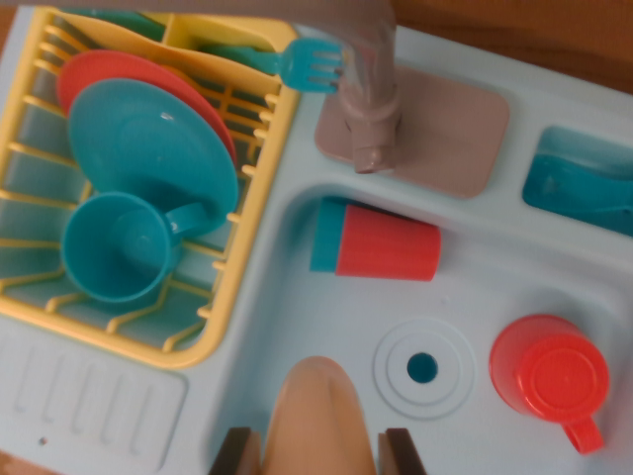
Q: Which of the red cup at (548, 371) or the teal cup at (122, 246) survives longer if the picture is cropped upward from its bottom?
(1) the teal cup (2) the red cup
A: (1)
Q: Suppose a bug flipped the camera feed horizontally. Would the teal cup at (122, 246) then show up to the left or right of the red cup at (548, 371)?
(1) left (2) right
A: (2)
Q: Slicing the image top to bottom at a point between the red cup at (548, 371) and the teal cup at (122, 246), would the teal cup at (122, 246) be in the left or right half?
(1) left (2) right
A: (1)
